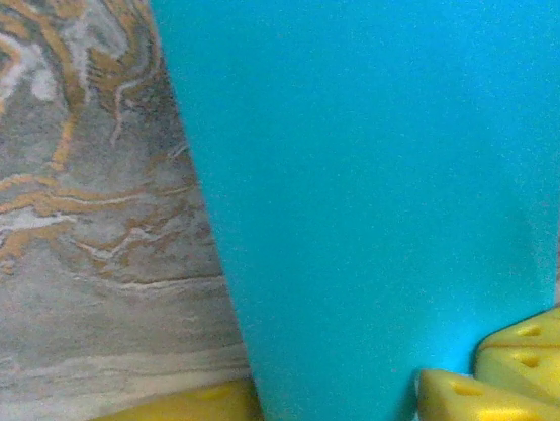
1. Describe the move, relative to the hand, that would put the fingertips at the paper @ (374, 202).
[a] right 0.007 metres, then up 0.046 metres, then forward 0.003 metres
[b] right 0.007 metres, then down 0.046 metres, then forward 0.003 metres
a
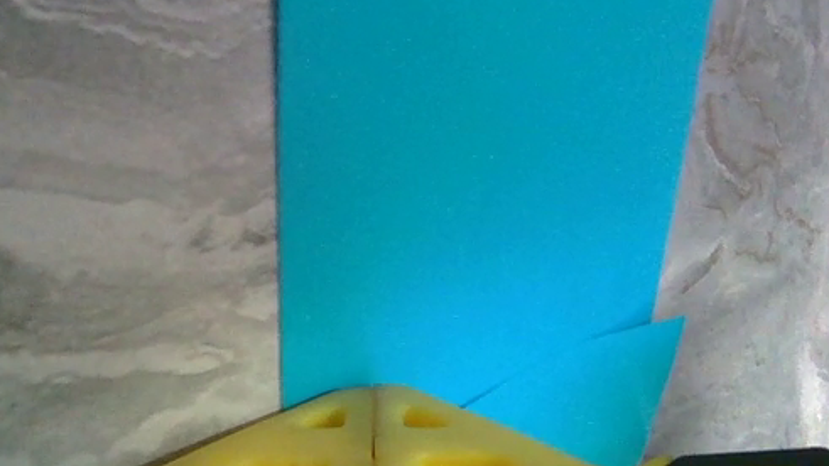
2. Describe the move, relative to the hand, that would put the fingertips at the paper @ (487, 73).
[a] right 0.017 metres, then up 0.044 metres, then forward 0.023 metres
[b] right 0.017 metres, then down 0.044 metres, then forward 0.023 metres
a
